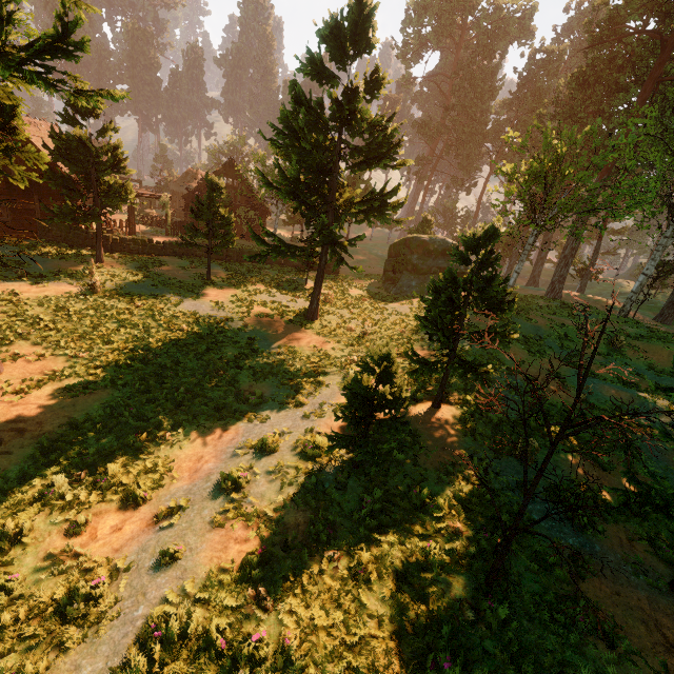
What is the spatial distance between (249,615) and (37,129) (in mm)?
50991

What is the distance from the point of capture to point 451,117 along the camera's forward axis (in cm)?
4794

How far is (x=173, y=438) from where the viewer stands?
33.6 feet

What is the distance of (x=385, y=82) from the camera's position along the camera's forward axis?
15.3 m

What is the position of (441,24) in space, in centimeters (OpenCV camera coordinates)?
(1524, -4540, 4900)

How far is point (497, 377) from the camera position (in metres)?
14.1

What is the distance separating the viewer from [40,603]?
223 inches

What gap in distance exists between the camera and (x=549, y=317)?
842 inches

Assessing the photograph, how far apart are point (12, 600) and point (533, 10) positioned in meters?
72.3

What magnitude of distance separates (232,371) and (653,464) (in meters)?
15.3

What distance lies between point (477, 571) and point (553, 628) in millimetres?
1286

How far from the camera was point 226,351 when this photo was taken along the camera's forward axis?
15.2 m

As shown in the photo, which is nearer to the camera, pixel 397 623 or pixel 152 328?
pixel 397 623

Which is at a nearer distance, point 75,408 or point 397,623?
point 397,623

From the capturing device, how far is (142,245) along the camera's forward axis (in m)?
23.5

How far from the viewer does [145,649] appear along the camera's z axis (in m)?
4.93

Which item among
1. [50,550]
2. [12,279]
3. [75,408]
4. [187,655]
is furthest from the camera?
[12,279]

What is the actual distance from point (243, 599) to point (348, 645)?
183cm

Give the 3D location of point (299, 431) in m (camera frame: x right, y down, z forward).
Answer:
(-1.13, 2.86, 10.22)

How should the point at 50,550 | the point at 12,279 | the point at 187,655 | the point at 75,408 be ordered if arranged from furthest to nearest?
the point at 12,279 → the point at 75,408 → the point at 50,550 → the point at 187,655

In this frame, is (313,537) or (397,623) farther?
(313,537)

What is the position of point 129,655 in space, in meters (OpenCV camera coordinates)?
(-3.06, 4.69, 4.96)

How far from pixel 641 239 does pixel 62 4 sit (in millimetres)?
95414
